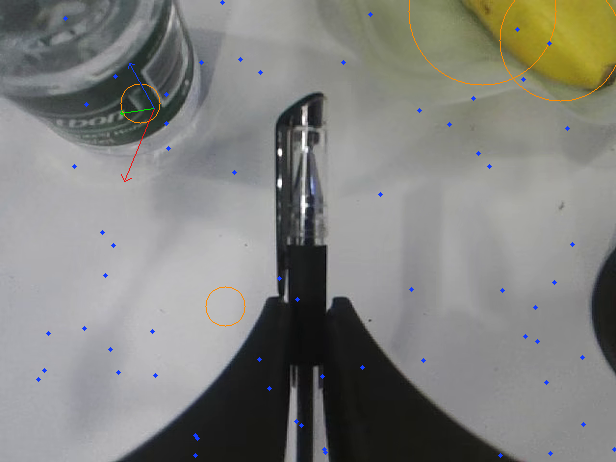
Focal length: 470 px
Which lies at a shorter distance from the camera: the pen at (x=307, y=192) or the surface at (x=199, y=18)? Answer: pen at (x=307, y=192)
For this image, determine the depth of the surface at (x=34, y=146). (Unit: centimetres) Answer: 19.3
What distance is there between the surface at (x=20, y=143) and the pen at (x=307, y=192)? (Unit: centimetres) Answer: 14.4
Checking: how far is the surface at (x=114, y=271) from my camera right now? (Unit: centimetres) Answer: 19.2
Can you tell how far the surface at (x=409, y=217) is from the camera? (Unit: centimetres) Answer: 20.4
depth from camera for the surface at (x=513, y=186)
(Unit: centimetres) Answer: 21.0
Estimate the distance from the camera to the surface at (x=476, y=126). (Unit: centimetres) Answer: 21.1
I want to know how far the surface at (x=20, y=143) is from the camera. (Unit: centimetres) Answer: 19.3
